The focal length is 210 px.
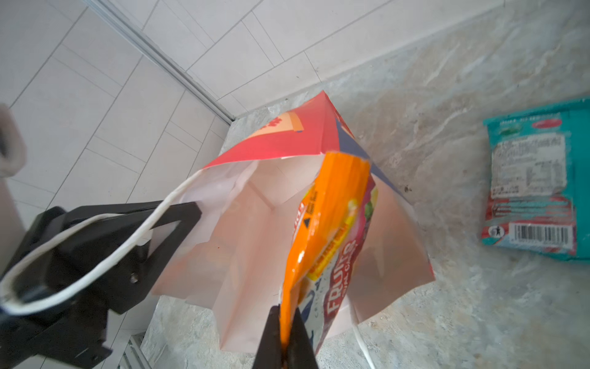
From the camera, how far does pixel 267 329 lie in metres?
0.077

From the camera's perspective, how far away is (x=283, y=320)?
0.233ft

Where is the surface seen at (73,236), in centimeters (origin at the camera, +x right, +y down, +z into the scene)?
(-14.6, 2.6, 14.1)

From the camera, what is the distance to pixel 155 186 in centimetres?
64.2

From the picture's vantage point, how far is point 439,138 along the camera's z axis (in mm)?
293

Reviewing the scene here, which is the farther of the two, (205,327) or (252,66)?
(252,66)

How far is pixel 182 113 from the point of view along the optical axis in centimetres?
70.1

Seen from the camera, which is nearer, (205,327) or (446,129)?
(446,129)

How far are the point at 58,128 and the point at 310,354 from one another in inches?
28.27

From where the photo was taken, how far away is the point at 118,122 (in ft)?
1.883

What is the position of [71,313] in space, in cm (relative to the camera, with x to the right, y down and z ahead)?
(-12.9, 6.6, 12.3)

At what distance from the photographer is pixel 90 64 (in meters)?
0.528

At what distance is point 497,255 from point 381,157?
182mm

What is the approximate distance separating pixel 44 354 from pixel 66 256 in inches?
2.01

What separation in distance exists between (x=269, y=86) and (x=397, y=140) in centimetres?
42.5

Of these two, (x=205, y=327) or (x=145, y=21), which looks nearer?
(x=205, y=327)

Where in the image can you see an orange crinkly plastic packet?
(329,224)

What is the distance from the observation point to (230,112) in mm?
775
